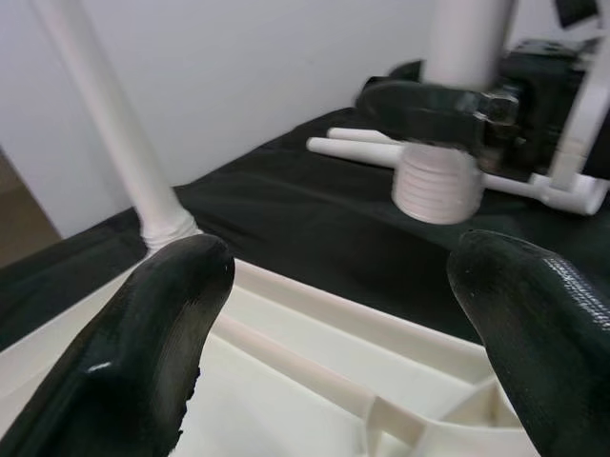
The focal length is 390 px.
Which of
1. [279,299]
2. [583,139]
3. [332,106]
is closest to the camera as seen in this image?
[583,139]

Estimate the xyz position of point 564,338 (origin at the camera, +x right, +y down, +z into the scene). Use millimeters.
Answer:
(42, 18, 63)

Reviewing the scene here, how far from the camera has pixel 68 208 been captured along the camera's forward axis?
0.50 m

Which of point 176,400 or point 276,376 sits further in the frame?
point 276,376

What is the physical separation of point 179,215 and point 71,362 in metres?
0.32

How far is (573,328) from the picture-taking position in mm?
62

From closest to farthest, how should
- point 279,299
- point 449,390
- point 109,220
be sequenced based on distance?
point 449,390 < point 279,299 < point 109,220

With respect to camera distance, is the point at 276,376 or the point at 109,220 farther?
the point at 109,220

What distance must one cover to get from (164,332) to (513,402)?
69 mm

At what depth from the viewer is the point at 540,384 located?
68 millimetres

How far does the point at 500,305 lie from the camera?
0.261ft

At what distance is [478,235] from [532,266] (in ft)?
0.07

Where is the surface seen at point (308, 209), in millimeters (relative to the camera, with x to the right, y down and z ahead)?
(-4, -24, 491)

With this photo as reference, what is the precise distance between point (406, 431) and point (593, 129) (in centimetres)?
16.8

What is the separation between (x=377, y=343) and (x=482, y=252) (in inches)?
7.41

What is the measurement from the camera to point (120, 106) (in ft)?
1.01

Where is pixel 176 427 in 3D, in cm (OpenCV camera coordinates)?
(-2.6, 3.8, 7.3)

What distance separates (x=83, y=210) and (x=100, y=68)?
28.5 centimetres

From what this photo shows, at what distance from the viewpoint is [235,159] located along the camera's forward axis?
0.66 m

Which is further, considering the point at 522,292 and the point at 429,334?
the point at 429,334

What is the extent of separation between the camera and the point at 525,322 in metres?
0.07

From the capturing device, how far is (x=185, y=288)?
0.07 meters

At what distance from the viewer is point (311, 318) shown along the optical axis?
0.30 m
